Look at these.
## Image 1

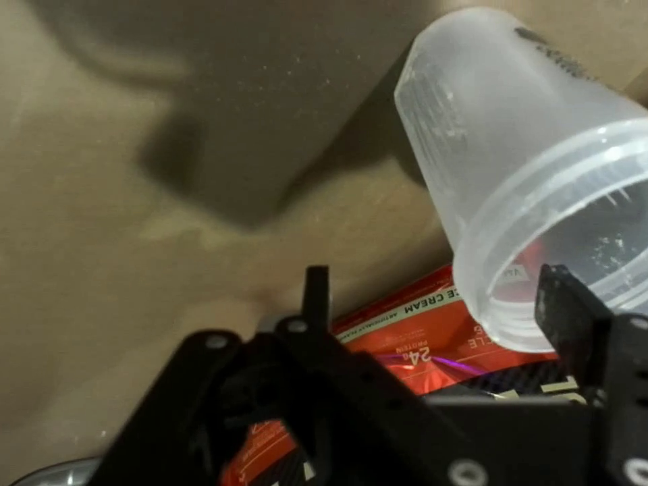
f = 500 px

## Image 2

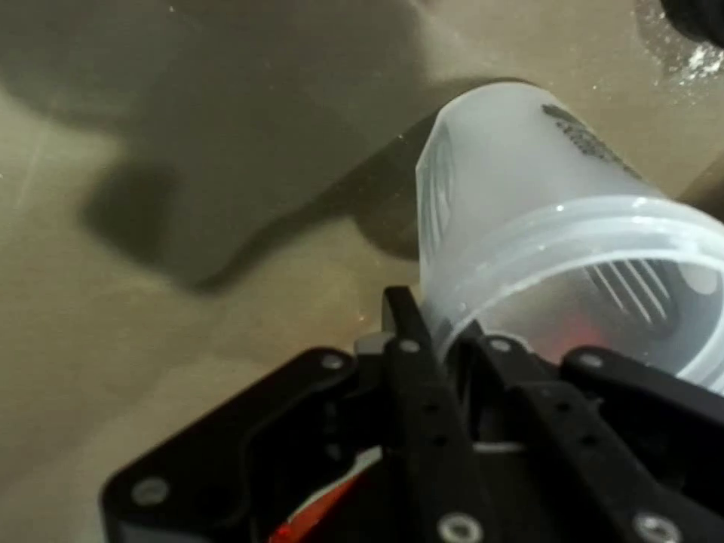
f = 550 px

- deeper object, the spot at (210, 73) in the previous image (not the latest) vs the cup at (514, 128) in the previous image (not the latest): The spot at (210, 73) in the previous image (not the latest)
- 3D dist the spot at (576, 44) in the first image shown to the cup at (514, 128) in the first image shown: 13cm
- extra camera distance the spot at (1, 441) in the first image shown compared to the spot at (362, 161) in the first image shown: 14cm
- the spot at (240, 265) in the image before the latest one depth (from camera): 32cm
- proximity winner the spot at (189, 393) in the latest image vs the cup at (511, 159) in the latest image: The cup at (511, 159) in the latest image
